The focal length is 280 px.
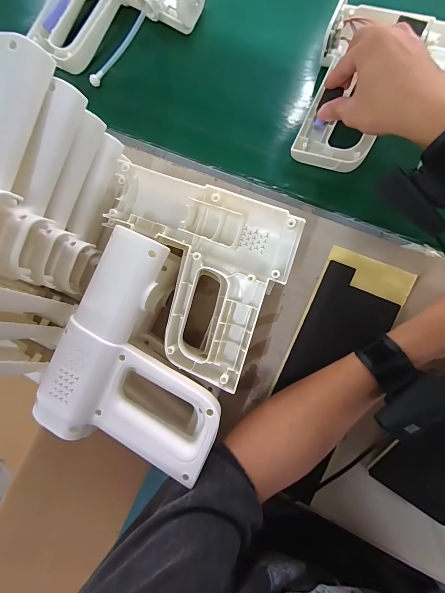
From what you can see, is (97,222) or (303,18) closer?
(97,222)

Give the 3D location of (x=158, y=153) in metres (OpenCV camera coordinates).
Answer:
(-0.088, -0.194, 0.376)

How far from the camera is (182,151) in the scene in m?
0.383

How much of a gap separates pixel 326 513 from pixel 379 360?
21.7cm

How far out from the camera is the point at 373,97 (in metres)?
0.244

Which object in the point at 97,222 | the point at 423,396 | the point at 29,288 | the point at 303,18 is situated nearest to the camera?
the point at 423,396

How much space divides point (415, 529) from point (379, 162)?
0.437 m

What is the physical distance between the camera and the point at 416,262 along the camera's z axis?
0.321 meters

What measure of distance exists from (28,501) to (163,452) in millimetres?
329

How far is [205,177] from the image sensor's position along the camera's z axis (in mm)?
354

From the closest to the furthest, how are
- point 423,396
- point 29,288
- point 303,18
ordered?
point 423,396 → point 29,288 → point 303,18

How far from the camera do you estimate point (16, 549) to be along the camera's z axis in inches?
16.49

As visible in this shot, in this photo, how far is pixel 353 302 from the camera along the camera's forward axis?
1.066 feet

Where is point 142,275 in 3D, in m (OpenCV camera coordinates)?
(-0.078, -0.020, 0.271)

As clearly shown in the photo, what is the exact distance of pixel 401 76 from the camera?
8.75 inches

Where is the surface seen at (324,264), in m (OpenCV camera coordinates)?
(0.124, -0.039, 0.339)

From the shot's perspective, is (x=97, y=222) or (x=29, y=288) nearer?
(x=29, y=288)

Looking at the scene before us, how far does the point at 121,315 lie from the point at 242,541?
0.237 m

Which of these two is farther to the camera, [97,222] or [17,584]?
[17,584]

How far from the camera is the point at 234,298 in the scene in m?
0.284

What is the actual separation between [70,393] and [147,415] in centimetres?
7.5

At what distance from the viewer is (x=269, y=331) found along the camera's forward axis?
0.352 m

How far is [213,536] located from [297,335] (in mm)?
211
